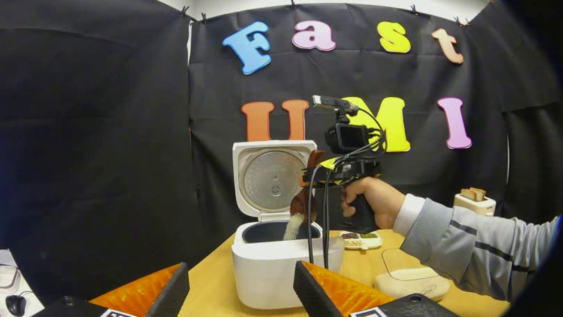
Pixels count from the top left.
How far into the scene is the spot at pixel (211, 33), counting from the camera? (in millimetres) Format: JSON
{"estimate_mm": 1021}
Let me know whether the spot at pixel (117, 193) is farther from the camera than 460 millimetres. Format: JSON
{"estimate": true}
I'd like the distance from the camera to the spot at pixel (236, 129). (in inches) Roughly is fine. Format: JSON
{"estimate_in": 40}
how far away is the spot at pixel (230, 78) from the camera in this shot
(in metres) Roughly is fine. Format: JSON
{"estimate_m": 1.02}
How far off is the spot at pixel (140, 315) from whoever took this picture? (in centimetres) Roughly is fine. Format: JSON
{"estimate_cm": 6}
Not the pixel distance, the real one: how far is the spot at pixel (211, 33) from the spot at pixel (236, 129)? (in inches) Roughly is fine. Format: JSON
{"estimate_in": 27}
